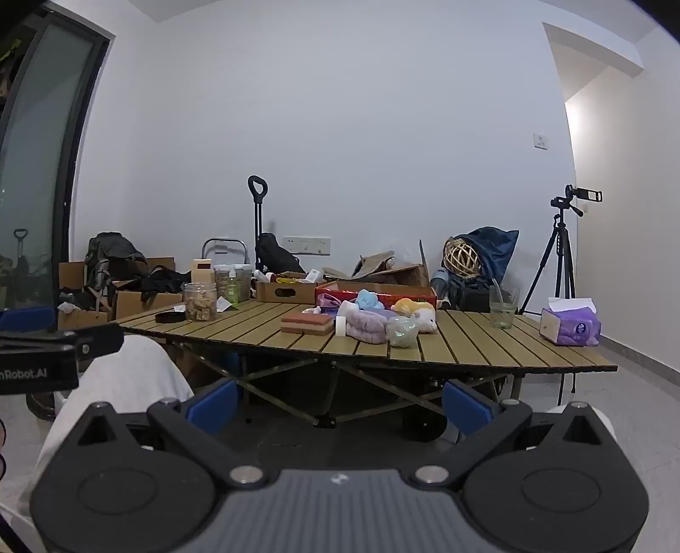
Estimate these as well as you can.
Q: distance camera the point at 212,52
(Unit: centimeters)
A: roughly 149.6 centimeters
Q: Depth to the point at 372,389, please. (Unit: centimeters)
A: roughly 68.9 centimeters
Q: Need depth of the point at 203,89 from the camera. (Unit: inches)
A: roughly 61.0 inches
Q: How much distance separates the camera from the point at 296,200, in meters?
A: roughly 1.601 meters
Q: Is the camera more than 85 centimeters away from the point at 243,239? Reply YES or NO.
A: YES
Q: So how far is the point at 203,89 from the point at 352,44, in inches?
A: roughly 38.5 inches
